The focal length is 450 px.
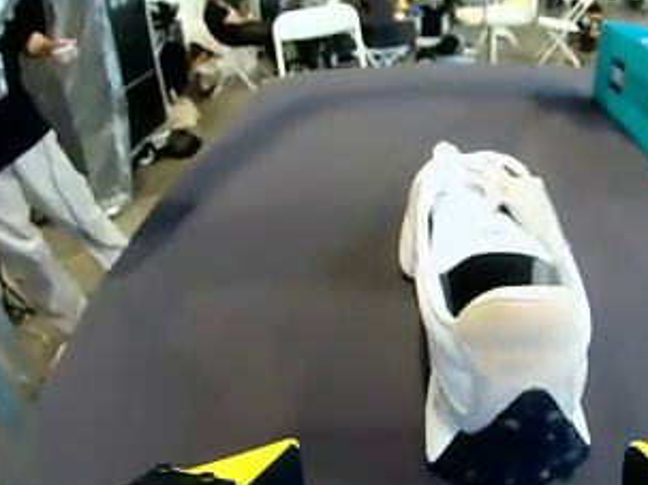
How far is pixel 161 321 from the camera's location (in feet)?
1.241

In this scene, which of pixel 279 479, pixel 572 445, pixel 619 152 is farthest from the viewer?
pixel 619 152

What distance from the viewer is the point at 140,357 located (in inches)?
13.72

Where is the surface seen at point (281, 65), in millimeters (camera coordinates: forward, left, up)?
(2170, 262, 887)

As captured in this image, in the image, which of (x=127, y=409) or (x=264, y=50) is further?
(x=264, y=50)

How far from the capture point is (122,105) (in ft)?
7.596

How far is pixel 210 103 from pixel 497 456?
402.3 centimetres

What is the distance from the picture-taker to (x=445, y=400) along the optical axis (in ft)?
0.726

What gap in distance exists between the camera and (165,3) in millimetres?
3091

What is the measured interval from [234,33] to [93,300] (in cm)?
375.3

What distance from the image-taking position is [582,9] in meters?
3.497

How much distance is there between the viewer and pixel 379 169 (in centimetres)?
52.0

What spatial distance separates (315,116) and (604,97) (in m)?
0.471

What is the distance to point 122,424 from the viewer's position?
0.974ft

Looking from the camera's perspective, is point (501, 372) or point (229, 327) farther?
point (229, 327)

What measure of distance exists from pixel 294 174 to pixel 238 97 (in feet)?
11.560

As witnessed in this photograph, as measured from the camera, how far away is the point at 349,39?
2.450m

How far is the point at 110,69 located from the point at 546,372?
2623mm

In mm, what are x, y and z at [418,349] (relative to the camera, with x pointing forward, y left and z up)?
(298, -63, -73)

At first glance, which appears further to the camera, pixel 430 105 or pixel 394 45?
pixel 394 45

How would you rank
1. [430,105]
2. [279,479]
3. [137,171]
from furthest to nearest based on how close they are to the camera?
[137,171] → [430,105] → [279,479]

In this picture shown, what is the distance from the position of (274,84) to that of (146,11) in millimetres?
2541

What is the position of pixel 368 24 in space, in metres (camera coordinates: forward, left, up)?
(2.493, -0.188, 1.309)
